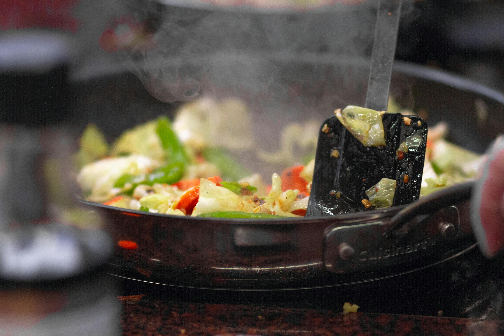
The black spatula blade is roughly 72 mm across.
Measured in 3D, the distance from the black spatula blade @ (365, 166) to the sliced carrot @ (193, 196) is 105 mm.
